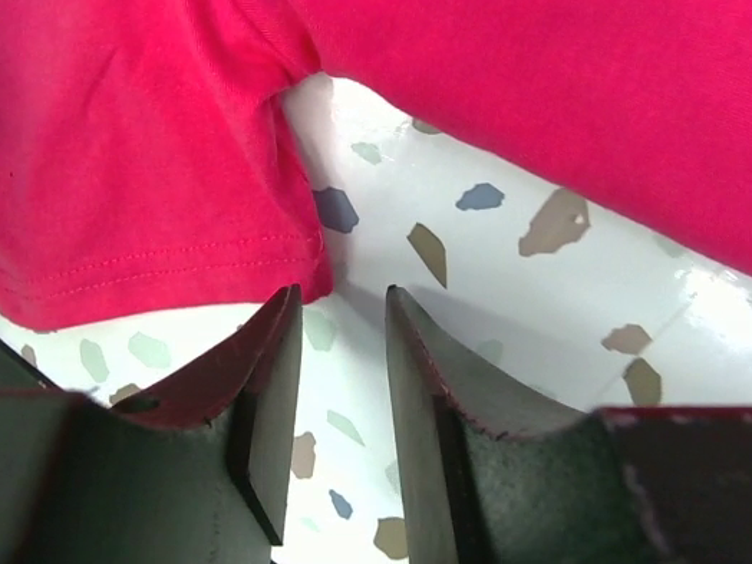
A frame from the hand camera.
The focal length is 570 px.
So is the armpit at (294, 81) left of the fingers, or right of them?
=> Easy: left.
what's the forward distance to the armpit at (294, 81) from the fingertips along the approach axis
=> About 4.0 cm, forward only.
